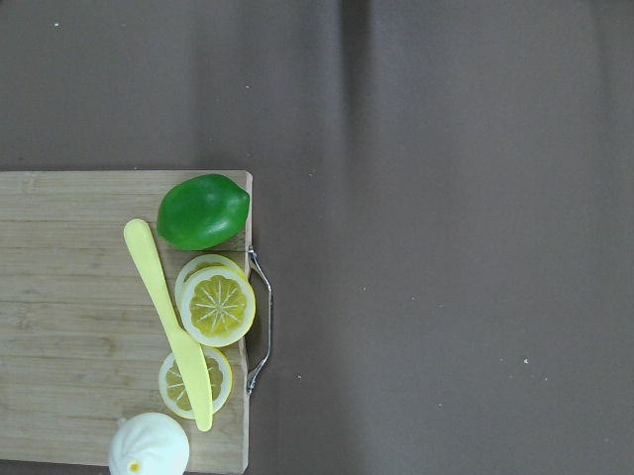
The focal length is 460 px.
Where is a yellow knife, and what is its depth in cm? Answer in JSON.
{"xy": [142, 246], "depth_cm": 36.1}
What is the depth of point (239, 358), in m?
0.36
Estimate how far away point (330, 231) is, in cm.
37.1
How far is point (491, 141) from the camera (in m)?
0.36
